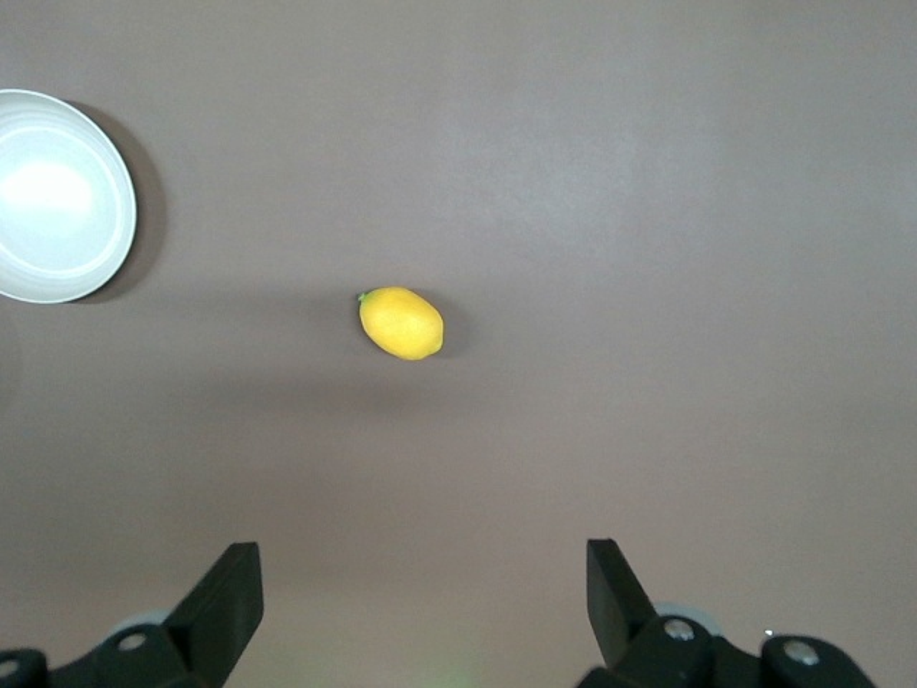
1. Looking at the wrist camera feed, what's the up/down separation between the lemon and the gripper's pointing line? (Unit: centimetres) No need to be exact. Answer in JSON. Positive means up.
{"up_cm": 4}
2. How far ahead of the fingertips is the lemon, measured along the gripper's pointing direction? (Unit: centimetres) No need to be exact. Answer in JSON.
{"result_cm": 37}
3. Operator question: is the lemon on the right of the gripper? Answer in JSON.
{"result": false}
